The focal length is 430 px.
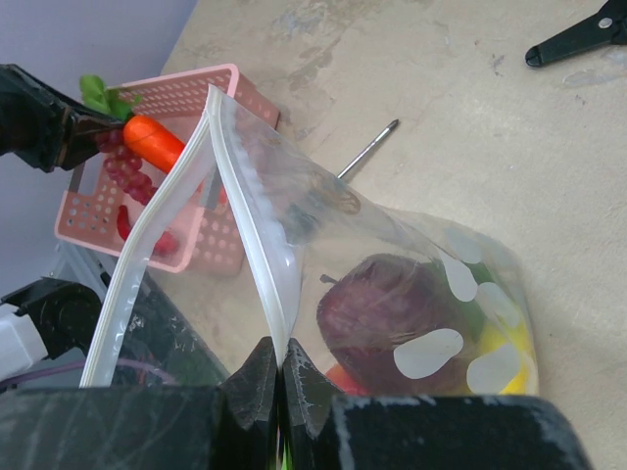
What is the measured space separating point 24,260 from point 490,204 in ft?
2.27

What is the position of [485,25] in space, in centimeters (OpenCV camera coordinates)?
(14.4, -17.6, 36.6)

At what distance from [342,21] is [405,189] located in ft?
0.70

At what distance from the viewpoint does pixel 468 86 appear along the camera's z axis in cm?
36.2

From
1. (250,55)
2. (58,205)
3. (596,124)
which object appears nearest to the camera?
(596,124)

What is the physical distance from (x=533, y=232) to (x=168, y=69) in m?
0.56

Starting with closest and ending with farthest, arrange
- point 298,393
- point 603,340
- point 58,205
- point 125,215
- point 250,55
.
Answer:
point 298,393, point 603,340, point 250,55, point 125,215, point 58,205

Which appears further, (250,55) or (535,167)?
(250,55)

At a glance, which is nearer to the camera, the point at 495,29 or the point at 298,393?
the point at 298,393

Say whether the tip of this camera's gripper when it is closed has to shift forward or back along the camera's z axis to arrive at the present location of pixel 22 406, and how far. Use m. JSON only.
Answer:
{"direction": "back", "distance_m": 0.114}

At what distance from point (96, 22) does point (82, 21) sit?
1.8 cm

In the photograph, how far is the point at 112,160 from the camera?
18.96 inches

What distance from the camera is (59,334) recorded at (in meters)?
0.40

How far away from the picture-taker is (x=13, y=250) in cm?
64.0

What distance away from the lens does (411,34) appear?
1.329 ft

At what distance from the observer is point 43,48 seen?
0.54m

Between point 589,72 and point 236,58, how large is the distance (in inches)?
15.42

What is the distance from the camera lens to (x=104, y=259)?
24.21 inches

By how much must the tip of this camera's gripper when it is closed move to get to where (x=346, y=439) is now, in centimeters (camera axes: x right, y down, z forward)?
(1.4, -2.2, -11.3)

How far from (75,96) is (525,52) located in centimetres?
57.3

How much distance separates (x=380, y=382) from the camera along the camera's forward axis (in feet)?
0.56

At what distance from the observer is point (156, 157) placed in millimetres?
472

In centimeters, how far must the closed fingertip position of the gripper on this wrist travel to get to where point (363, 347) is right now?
3.9

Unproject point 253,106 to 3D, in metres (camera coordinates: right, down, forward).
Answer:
(-0.062, -0.132, 0.433)

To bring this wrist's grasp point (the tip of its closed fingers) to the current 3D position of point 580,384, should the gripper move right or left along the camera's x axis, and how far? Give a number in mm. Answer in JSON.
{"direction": "right", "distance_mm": 180}

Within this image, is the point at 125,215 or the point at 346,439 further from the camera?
the point at 125,215

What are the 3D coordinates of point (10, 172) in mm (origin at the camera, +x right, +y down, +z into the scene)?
(-442, -91, 587)
